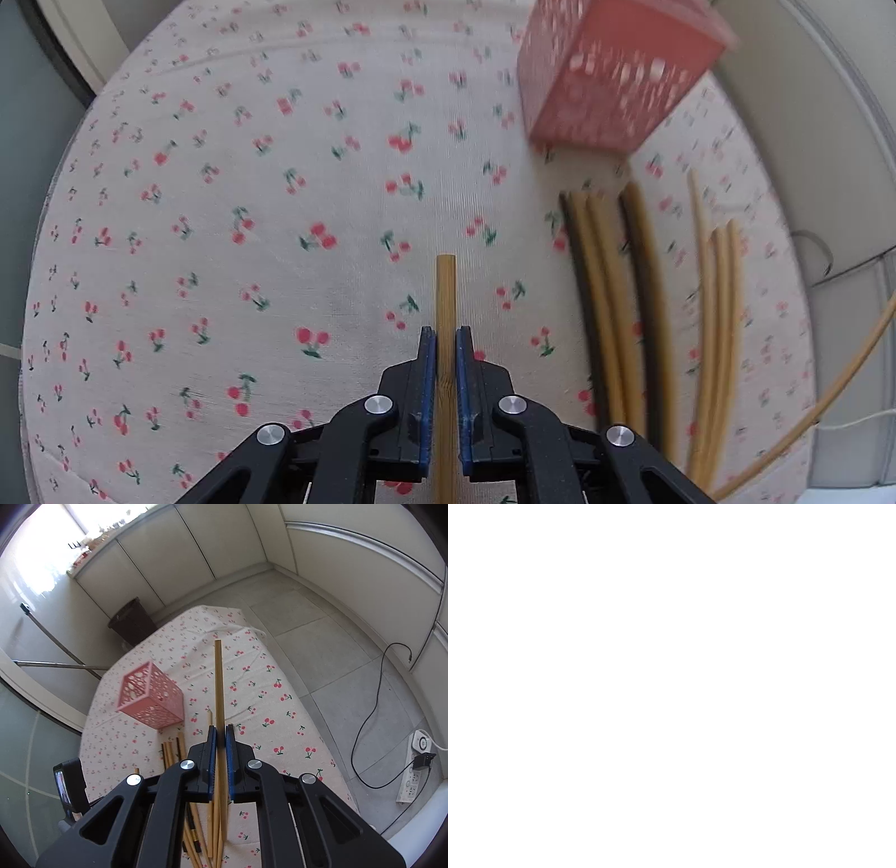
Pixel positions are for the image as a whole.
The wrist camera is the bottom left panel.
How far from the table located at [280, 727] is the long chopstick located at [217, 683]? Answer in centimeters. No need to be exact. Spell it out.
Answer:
Fourteen centimetres
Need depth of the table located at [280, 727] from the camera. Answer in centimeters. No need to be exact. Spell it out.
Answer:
Twenty-three centimetres
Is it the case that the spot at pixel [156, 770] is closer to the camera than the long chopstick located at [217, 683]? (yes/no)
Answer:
No
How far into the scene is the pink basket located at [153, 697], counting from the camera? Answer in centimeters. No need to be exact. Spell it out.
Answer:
Twenty-four centimetres
